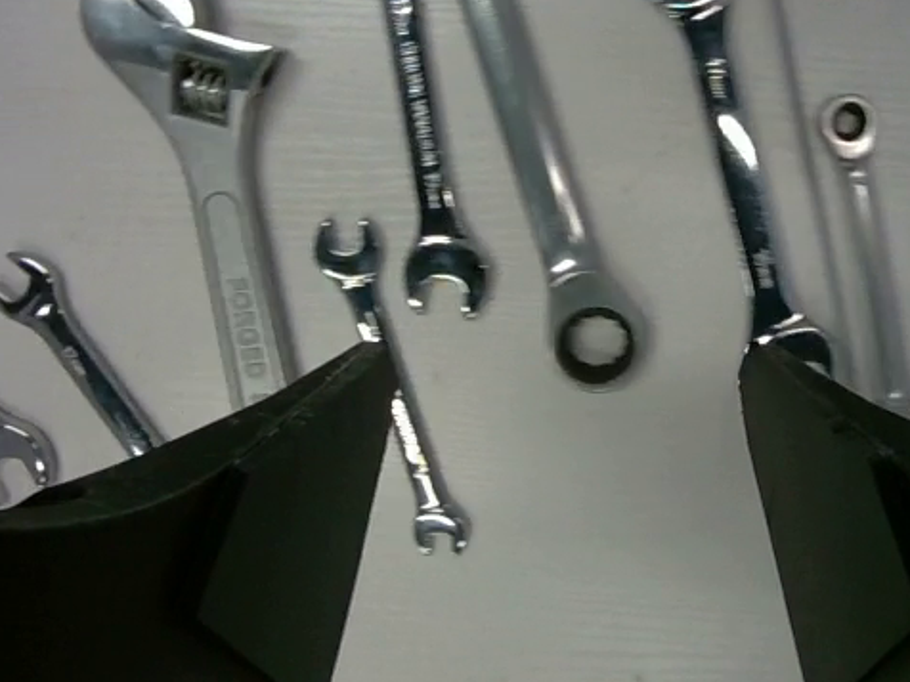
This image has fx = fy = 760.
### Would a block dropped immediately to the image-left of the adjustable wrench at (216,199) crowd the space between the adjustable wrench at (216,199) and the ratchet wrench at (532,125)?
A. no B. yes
A. no

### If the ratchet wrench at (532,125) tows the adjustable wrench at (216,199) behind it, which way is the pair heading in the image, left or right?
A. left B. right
B. right

